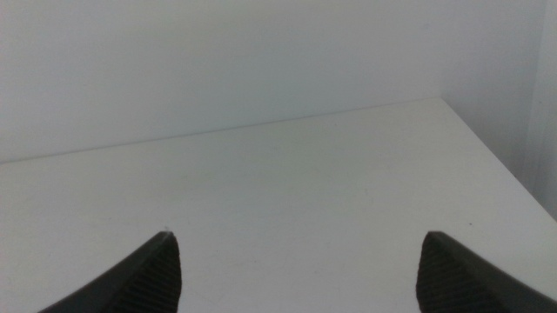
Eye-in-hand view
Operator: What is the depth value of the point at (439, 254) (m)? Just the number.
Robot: 0.104
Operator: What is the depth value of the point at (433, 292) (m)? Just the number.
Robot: 0.108
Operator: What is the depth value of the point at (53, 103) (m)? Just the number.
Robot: 0.638
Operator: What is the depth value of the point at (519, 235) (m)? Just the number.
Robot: 0.345
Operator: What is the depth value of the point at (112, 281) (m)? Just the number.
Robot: 0.087
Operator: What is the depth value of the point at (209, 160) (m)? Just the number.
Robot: 0.569
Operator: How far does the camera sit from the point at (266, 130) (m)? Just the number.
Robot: 0.624
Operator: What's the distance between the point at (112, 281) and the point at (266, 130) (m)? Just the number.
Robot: 0.543
